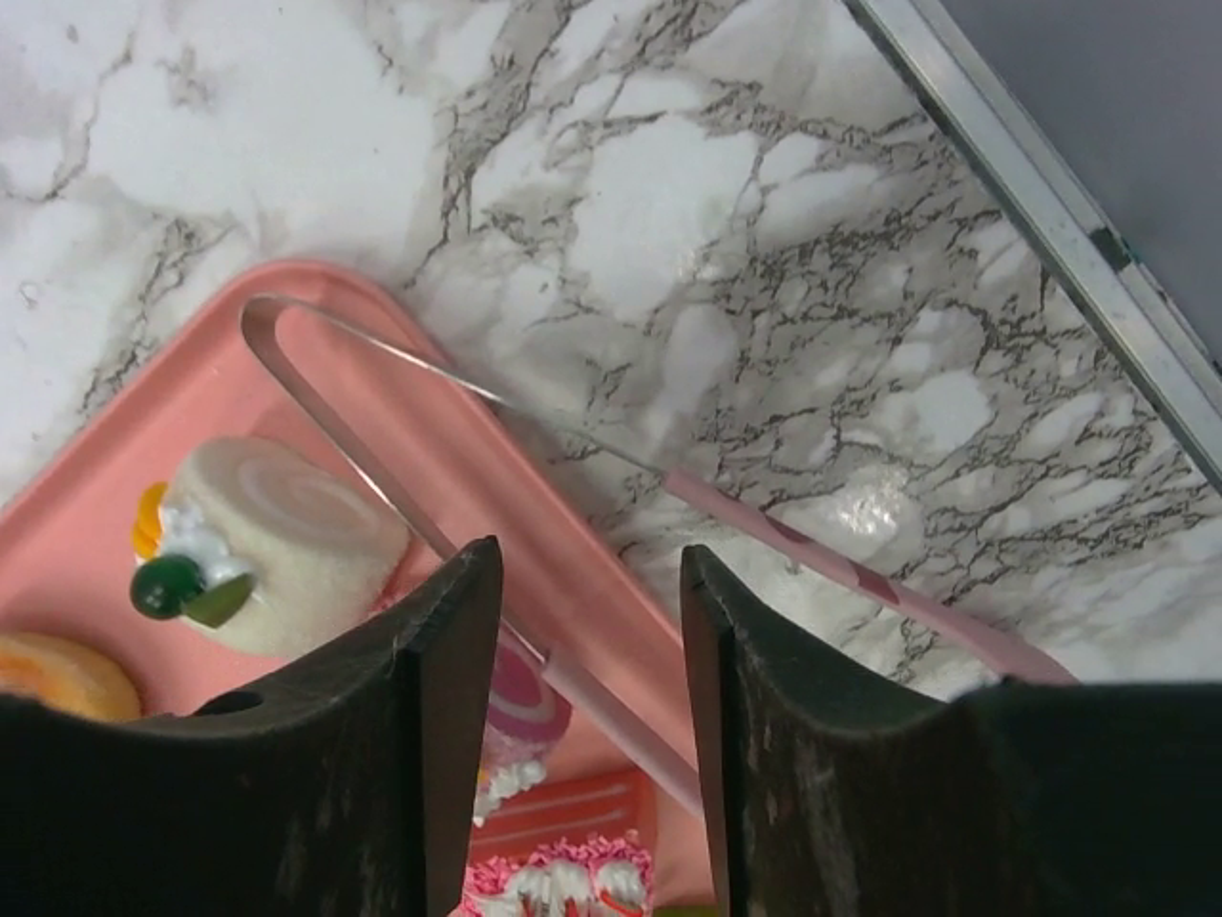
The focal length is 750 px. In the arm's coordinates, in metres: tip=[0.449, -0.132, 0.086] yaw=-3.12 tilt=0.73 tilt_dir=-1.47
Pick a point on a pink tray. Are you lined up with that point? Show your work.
Pink tray: at (65, 543)
Going straight down, the gripper lands at: (616, 498)
Error right in the image ≈ -0.170 m
Error up in the image ≈ -0.013 m
Image right, in the arm's axes = (cos(yaw), sin(yaw)) = (cos(-3.12), sin(-3.12)) = (-1.000, -0.022)
Image up, in the arm's axes = (-sin(yaw), cos(yaw)) = (0.022, -1.000)
Move = error right × image right + error up × image up = -0.170 × (-1.000, -0.022) + (-0.013) × (0.022, -1.000) = (0.170, 0.017) m
Target = tip + move = (0.449, -0.132) + (0.170, 0.017) = (0.619, -0.115) m
Length of the move = √(0.170² + 0.017²) = 0.171 m
Lined up (within 0.02 m)? 0.171 ≥ 0.02, so no
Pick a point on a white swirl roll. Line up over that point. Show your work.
White swirl roll: at (319, 543)
Going straight down, the gripper lands at: (616, 498)
Error right in the image ≈ -0.069 m
Error up in the image ≈ -0.004 m
Image right, in the arm's axes = (cos(yaw), sin(yaw)) = (cos(-3.12), sin(-3.12)) = (-1.000, -0.022)
Image up, in the arm's axes = (-sin(yaw), cos(yaw)) = (0.022, -1.000)
Move = error right × image right + error up × image up = -0.069 × (-1.000, -0.022) + (-0.004) × (0.022, -1.000) = (0.069, 0.006) m
Target = tip + move = (0.449, -0.132) + (0.069, 0.006) = (0.518, -0.126) m
Length of the move = √(0.069² + 0.006²) = 0.069 m
Already lined up (within 0.02 m)? 0.069 ≥ 0.02, so no
